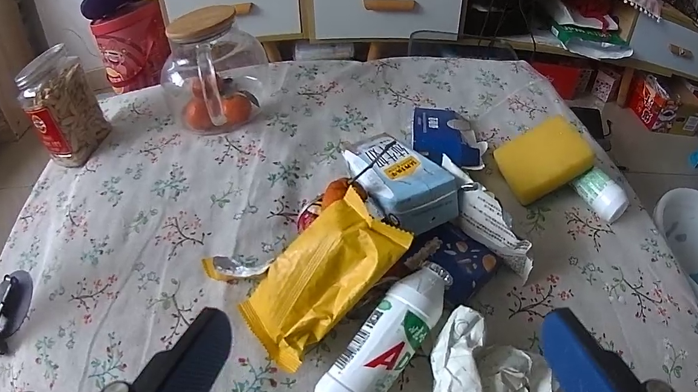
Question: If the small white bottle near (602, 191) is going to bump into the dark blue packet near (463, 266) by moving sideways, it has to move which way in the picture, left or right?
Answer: Left

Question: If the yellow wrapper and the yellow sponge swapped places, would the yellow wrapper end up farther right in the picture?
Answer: Yes

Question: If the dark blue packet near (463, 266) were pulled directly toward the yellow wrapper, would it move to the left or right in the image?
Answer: Left

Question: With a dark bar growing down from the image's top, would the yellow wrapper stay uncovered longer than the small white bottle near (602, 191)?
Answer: Yes

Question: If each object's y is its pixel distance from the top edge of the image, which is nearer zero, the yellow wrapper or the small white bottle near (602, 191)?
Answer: The small white bottle

